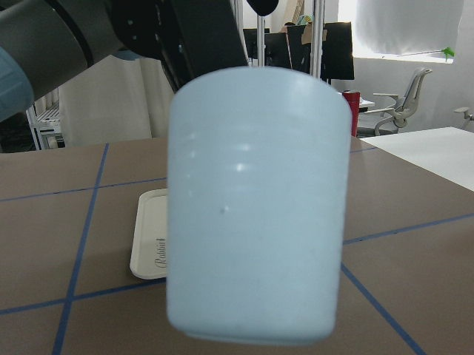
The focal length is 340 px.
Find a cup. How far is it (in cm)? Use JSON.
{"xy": [259, 143], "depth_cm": 12.5}
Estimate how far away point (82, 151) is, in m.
1.12
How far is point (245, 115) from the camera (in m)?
0.13
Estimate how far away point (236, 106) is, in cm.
12.8
